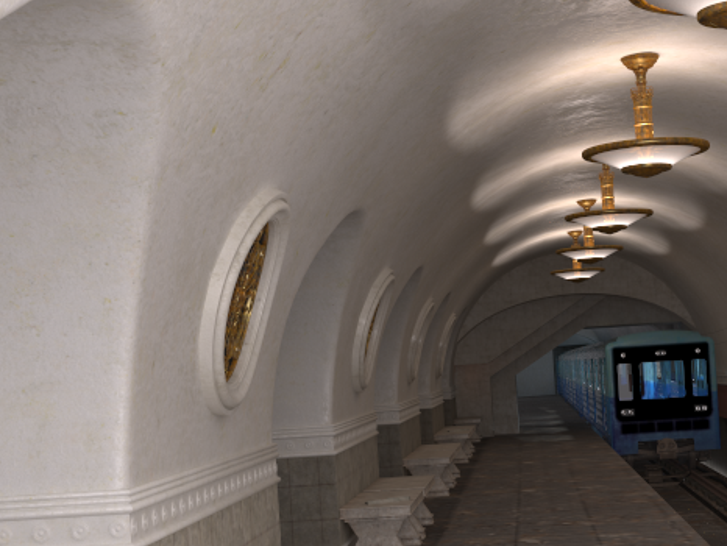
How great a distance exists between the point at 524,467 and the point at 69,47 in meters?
17.6

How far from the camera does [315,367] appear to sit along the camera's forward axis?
11.7 metres

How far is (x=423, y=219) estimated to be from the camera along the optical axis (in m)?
13.7

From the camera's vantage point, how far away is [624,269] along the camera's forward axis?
29.8 m

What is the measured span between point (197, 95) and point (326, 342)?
20.7ft

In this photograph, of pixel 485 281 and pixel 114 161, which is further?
pixel 485 281

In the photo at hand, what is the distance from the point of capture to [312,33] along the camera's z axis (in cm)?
634

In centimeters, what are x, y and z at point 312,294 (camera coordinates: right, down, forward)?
(-41, 18, 1149)

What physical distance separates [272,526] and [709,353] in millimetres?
19524

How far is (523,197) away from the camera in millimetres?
18133

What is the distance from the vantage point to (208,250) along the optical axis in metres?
6.62

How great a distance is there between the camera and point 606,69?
11.3m

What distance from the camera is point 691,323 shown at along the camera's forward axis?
29.6m

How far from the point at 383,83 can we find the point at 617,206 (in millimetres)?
13721

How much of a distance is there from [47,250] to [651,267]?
24208 millimetres

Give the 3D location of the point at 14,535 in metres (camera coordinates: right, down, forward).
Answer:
(-1.43, 1.09, 5.78)

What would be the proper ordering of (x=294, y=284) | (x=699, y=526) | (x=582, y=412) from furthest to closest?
(x=582, y=412) > (x=699, y=526) > (x=294, y=284)

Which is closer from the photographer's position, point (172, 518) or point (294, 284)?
point (172, 518)

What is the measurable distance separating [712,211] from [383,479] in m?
6.77

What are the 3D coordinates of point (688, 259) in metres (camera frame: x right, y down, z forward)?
(5.75, -0.24, 24.15)

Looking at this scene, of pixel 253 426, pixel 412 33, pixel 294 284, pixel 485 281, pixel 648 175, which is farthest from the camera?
pixel 485 281

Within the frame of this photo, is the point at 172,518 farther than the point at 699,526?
No

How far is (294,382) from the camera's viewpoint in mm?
11746
